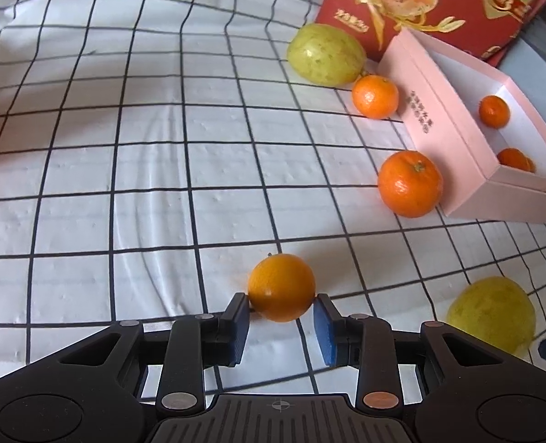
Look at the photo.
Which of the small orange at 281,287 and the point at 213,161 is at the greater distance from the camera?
the point at 213,161
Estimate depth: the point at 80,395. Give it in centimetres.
around 5.6 cm
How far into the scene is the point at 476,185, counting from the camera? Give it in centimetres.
around 22.0 cm
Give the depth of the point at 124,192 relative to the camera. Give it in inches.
around 7.4 in
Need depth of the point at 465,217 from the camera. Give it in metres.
around 0.259 m
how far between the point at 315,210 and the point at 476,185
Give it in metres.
around 0.124 m
